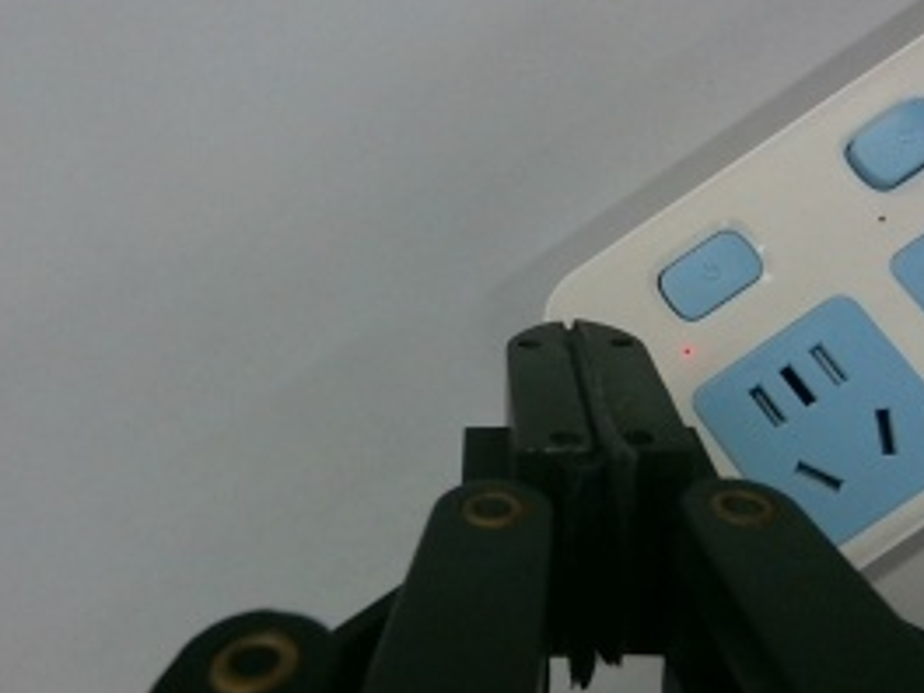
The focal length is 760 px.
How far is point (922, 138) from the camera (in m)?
0.136
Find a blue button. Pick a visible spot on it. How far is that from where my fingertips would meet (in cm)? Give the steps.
Where the fingertips would meet: at (572, 383), depth ≈ 11.4 cm
Blue button: at (708, 274), depth ≈ 14.0 cm
Forward = object depth - fingertip depth = 14.0 - 11.4 = 2.6 cm
Right of the fingertips ≈ 2.7 cm
Down from the fingertips ≈ -1.8 cm
Distance = √(forward² + right² + down²) = √(2.6² + 2.7² + (-1.8)²) = 4.2 cm
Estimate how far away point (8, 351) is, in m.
0.196
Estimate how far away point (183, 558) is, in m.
0.175
